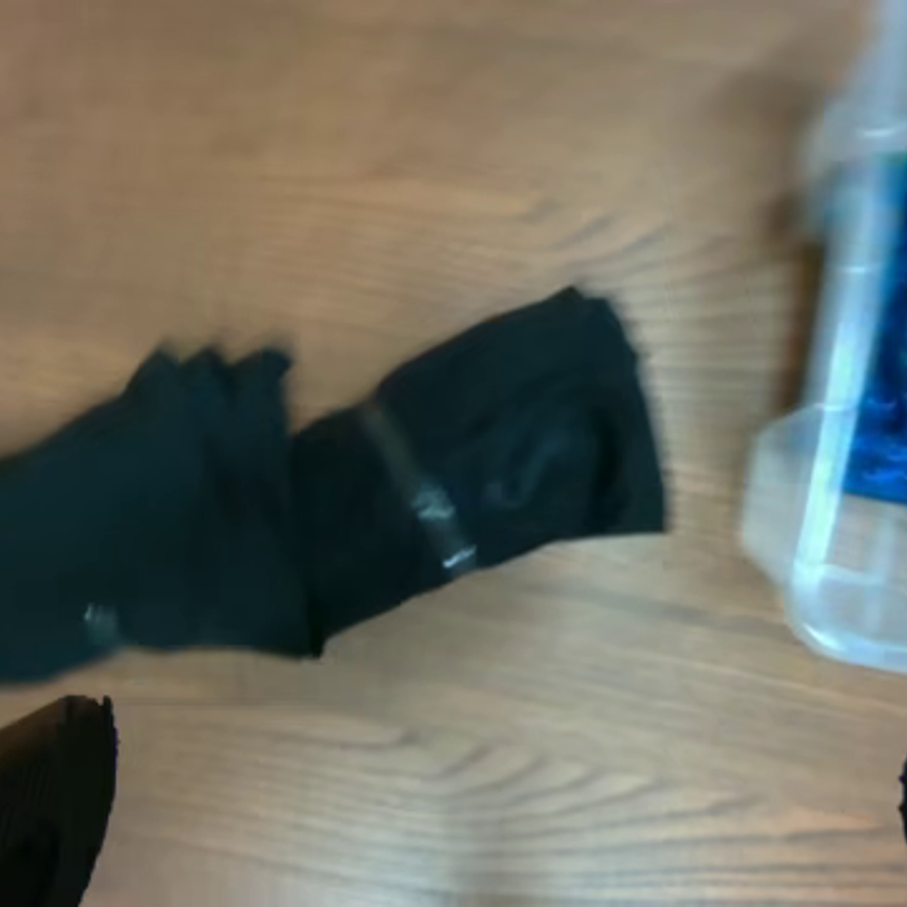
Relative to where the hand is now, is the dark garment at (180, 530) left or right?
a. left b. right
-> a
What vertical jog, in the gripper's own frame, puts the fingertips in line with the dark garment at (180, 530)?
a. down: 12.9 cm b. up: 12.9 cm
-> a
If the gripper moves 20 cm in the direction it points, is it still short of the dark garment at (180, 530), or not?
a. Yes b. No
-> a
